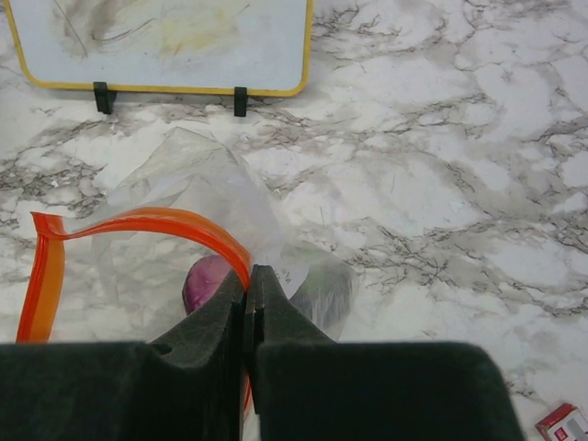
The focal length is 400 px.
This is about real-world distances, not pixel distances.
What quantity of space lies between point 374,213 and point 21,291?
36.7 cm

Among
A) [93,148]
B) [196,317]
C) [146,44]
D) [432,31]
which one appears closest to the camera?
[196,317]

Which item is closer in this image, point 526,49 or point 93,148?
point 93,148

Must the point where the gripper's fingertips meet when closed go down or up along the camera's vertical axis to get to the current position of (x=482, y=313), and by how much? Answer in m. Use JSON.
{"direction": "down", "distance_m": 0.073}

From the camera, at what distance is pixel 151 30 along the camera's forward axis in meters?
0.381

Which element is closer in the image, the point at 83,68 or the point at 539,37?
the point at 83,68

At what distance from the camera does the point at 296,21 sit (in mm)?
381

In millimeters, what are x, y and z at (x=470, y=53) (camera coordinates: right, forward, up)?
(203, 470, 192)

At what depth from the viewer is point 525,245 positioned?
16.53 inches

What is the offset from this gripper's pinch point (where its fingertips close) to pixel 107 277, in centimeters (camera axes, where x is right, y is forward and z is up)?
(-17.1, 24.0, -3.8)

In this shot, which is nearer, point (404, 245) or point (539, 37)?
point (404, 245)

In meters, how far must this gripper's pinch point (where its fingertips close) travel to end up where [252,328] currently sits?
0.048

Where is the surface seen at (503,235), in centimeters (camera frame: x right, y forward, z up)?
(21.6, 42.1, -1.6)

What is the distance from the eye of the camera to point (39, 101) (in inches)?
16.83

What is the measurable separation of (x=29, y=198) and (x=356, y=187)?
345 millimetres

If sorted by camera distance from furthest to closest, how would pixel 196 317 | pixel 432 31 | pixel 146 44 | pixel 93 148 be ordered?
pixel 432 31 > pixel 93 148 > pixel 146 44 > pixel 196 317

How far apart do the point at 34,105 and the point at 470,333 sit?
522mm

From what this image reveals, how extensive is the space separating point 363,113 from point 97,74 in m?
0.285

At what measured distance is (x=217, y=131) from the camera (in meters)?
0.430

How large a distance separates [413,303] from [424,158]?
0.507 ft

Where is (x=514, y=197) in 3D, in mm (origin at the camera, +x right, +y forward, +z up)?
(232, 431, 24)

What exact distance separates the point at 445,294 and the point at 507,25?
12.95 inches

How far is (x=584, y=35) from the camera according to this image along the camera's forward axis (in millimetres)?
483

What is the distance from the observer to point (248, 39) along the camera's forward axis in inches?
15.26

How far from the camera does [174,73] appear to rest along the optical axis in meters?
0.402

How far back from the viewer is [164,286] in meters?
0.390

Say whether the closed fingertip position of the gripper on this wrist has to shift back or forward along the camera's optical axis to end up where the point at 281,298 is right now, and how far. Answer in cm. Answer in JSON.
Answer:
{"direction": "back", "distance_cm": 4.1}
